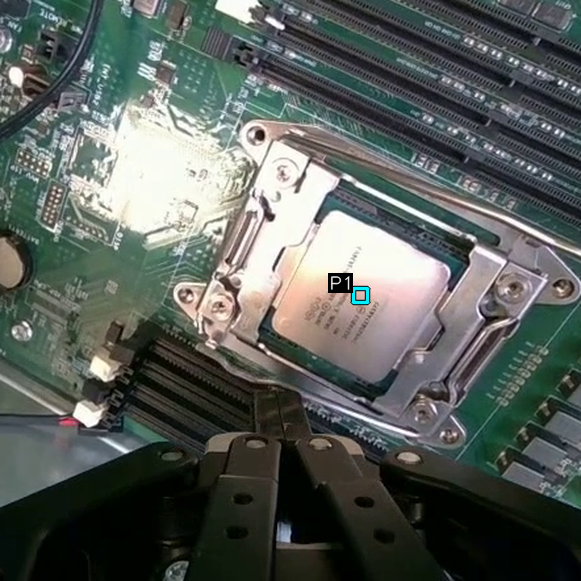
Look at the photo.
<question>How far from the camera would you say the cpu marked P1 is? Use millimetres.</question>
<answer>Around 148 millimetres.</answer>
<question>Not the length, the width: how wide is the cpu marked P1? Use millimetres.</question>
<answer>Around 40 millimetres.</answer>
